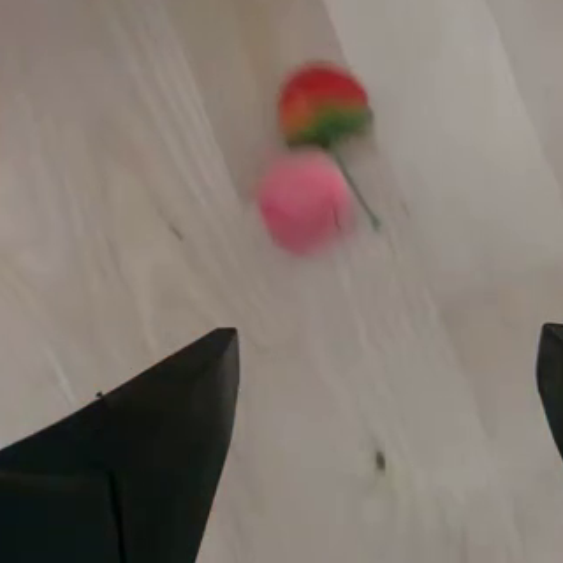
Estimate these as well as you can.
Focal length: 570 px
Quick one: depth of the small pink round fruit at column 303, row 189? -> 16.0 centimeters
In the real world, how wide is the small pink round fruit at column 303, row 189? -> 2.6 centimeters
